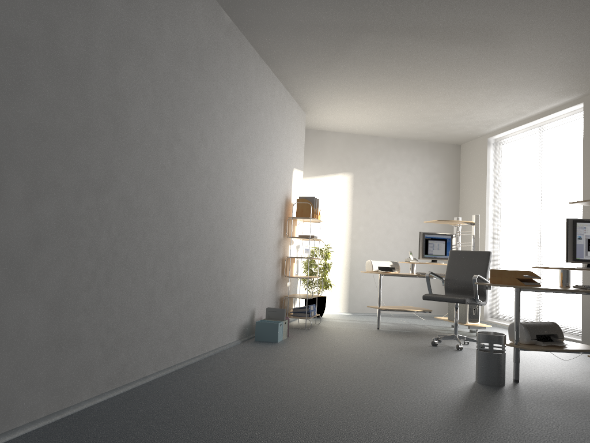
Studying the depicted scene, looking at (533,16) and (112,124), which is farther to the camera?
(533,16)

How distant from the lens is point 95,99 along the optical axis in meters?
2.79

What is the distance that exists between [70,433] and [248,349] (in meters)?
2.43

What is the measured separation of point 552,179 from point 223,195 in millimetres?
4776

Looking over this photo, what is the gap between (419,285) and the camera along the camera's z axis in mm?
8635

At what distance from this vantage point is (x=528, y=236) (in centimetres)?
716

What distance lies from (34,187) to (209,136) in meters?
2.02

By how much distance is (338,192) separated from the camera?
8425mm

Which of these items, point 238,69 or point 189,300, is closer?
point 189,300

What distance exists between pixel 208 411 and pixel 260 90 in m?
3.66

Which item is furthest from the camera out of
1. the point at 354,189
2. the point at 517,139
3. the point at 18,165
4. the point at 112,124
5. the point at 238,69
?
the point at 354,189

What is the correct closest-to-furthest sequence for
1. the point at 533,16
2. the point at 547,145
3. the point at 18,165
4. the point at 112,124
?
the point at 18,165, the point at 112,124, the point at 533,16, the point at 547,145

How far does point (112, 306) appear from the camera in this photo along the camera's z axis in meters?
3.00

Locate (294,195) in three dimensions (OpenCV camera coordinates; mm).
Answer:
(-4, -361, 7046)

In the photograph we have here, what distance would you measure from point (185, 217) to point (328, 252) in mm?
4233

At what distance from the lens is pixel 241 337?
5155mm

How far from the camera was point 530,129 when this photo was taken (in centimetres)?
739

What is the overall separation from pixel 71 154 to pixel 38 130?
246mm

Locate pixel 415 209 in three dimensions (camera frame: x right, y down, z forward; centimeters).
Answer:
(205, -20, 870)

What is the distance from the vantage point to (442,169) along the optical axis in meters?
8.86

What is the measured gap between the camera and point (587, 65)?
5.28m

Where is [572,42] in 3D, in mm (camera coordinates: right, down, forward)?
(2595, -1668, 4779)

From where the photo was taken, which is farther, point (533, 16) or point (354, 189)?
point (354, 189)
